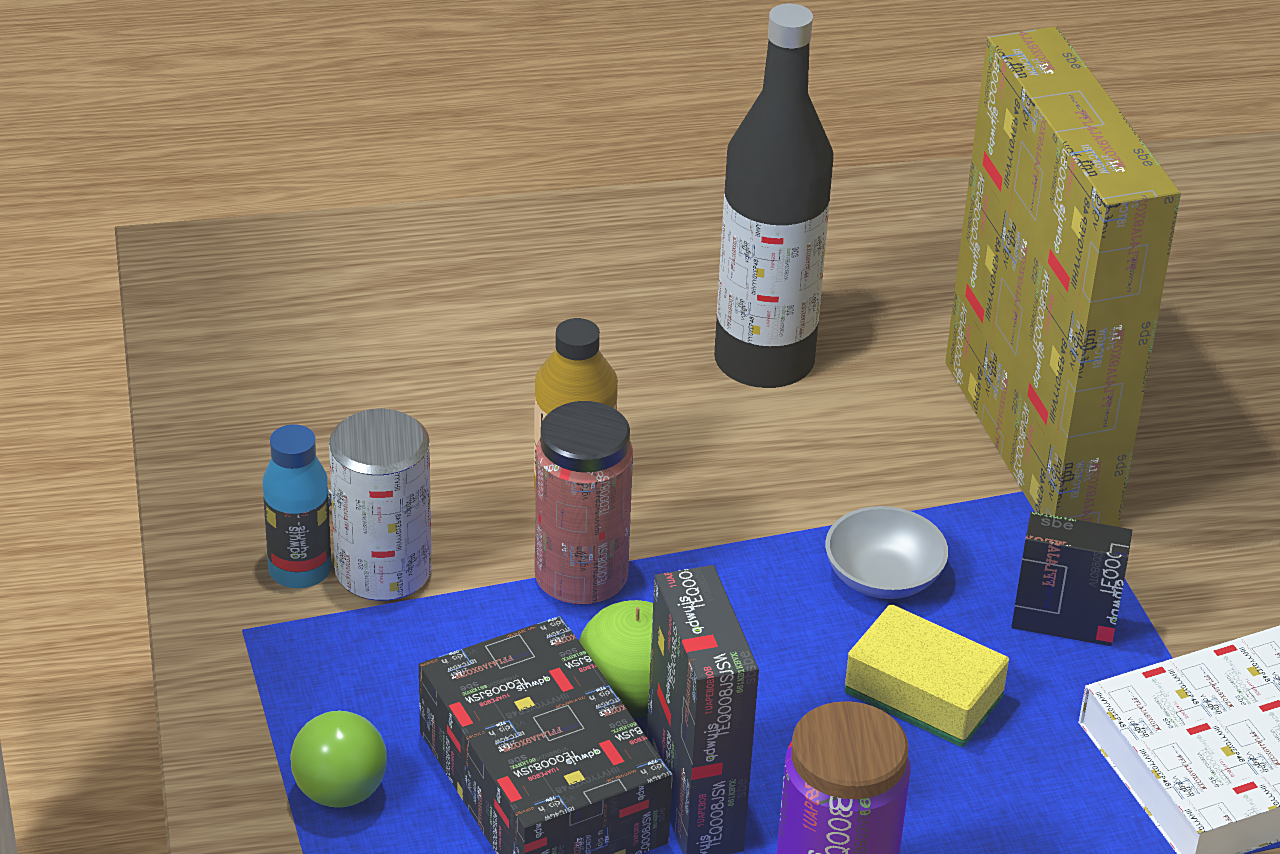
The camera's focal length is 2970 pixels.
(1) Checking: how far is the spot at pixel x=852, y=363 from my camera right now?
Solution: Somewhere near 2.23 m.
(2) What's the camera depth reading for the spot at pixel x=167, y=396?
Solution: Maybe 2.18 m.
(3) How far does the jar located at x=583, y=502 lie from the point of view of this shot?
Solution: 1.95 m, roughly.
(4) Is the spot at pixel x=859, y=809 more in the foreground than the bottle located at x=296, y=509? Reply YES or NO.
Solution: YES
